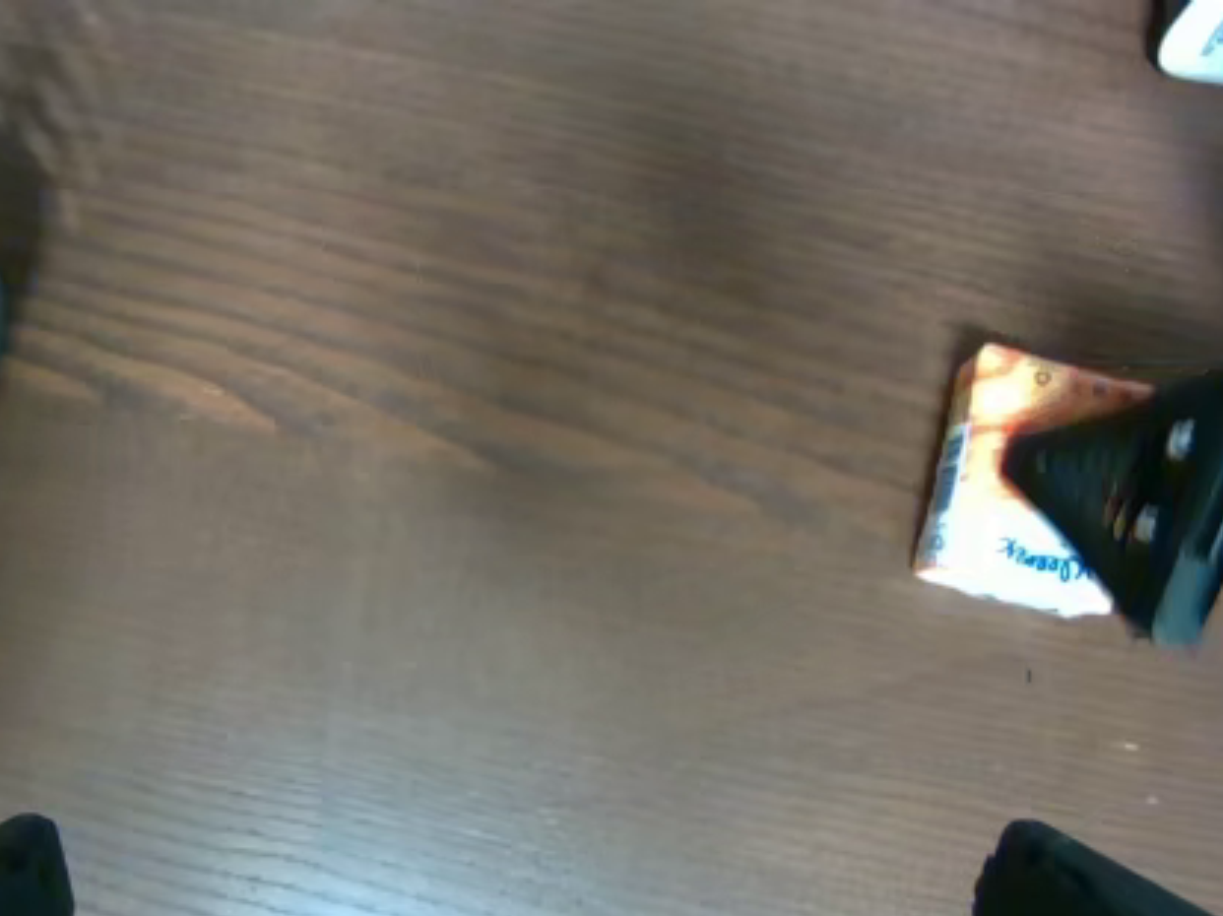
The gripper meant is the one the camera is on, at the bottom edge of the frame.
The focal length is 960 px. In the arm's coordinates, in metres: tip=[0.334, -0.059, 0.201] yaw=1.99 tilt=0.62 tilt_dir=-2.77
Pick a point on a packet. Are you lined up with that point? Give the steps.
Packet: at (999, 489)
Going straight down, the gripper lands at: (492, 753)
Error right in the picture ~ 0.155 m
Error up in the picture ~ 0.082 m
Picture right, in the arm's axes = (cos(yaw), sin(yaw)) = (cos(1.99), sin(1.99)) = (-0.407, 0.913)
Picture up, in the arm's axes = (-sin(yaw), cos(yaw)) = (-0.913, -0.407)
Move = error right * picture right + error up * picture up = 0.155 * (-0.407, 0.913) + 0.082 * (-0.913, -0.407) = (-0.138, 0.108) m
Goal = tip + move = (0.334, -0.059) + (-0.138, 0.108) = (0.196, 0.049) m
Distance to move = sqrt((-0.138)**2 + 0.108**2) = 0.175 m
Lined up (within 0.02 m)? 0.175 >= 0.02, so no
